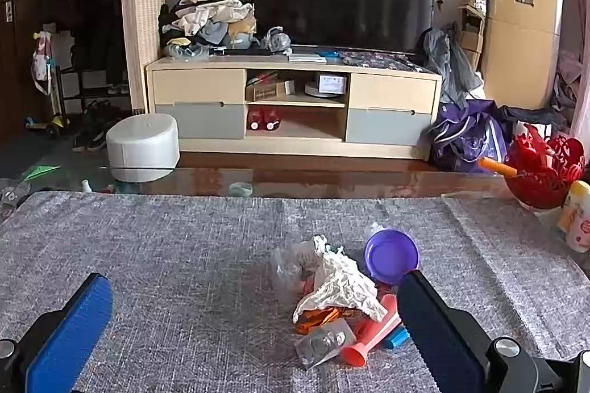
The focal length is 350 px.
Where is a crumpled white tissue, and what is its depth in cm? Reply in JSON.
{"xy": [342, 283], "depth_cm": 35.1}
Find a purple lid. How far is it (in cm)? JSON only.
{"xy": [391, 257], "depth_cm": 44.0}
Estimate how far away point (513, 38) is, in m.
1.469
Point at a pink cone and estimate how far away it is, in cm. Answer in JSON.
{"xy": [373, 337], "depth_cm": 31.7}
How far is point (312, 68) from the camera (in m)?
1.596
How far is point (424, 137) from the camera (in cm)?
166.0
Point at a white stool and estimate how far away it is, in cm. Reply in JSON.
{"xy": [143, 146], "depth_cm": 132.4}
